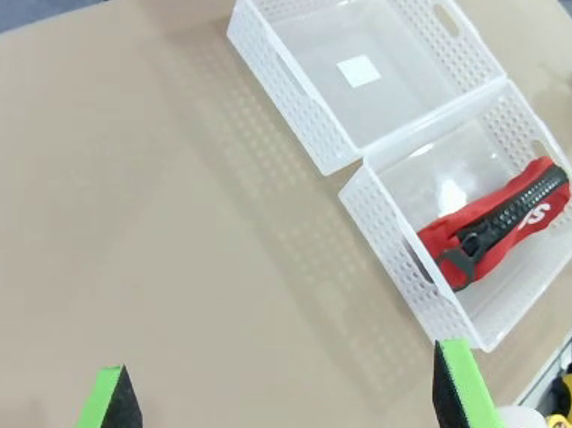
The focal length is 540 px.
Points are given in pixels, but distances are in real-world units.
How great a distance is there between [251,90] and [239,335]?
0.835ft

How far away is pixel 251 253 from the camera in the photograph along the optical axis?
49.1cm

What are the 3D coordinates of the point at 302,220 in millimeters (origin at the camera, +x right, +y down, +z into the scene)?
(16, 6, 525)

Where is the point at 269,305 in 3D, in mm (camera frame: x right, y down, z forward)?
(-14, 81, 479)

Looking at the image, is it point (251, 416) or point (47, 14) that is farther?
point (47, 14)

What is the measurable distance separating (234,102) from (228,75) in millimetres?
33

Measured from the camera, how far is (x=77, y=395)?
384mm

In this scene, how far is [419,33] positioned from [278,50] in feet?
0.931

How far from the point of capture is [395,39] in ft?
2.236

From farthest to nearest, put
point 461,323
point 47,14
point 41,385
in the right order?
point 47,14
point 461,323
point 41,385

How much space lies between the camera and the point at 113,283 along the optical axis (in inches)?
16.93

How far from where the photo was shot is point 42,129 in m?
0.451

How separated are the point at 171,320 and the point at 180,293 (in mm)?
25

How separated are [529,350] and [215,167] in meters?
0.415

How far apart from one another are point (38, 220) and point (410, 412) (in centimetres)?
38.4

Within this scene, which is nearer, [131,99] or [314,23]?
[131,99]

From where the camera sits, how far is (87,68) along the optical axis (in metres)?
0.492

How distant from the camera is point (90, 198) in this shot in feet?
1.470

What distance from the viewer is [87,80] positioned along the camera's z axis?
487 millimetres

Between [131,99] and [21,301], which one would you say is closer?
[21,301]

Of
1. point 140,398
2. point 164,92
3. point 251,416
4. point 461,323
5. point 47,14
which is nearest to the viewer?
point 140,398

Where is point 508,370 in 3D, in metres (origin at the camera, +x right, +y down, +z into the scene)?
(0.252, 0.174, 0.562)

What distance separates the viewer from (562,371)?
0.779 metres
